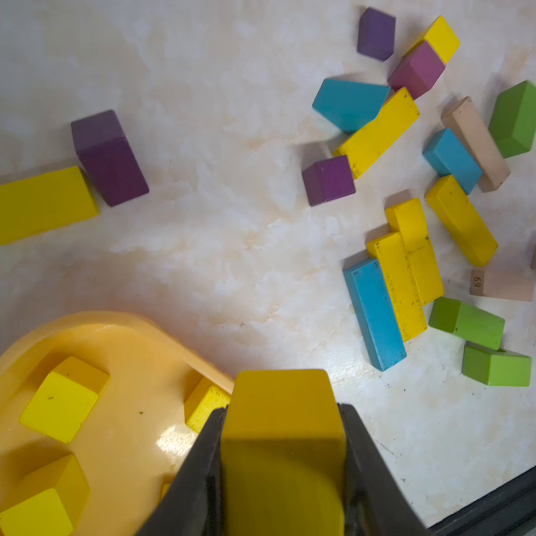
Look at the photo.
If I tell someone standing where the camera is to look left of the yellow cube seen at (58, 408) to find the purple block seen at (377, 23), is that correct advice?
no
To switch this shot from landscape to portrait, suppose you rotate it a quarter turn to the right, clockwise. Would the yellow cube seen at (58, 408) then sit above or below the purple block seen at (377, 23)?
above
If a second camera were placed far out along the first camera's view direction, facing back at it, which object would it see as closer, the yellow cube seen at (58, 408) or the purple block seen at (377, 23)?
the purple block
Would the purple block seen at (377, 23) lead if the yellow cube seen at (58, 408) and the purple block seen at (377, 23) got reeled in toward the camera together?
no
Compared with the left side of the image, does the right side show less or more of the purple cube seen at (103, 149)?
less
